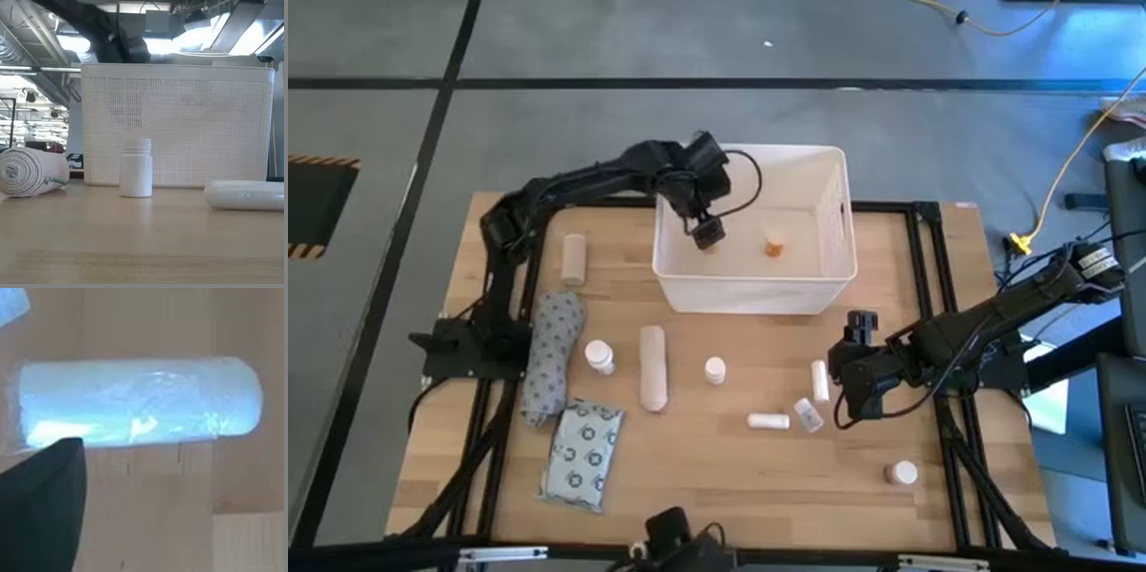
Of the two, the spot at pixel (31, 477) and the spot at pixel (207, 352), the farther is the spot at pixel (207, 352).
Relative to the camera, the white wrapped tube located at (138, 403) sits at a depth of 184 mm.
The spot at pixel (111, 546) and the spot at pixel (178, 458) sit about 38 mm from each other.
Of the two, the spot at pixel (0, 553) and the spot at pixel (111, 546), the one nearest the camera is the spot at pixel (0, 553).
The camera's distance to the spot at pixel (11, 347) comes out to 197 mm.
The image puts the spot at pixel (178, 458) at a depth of 206 mm.
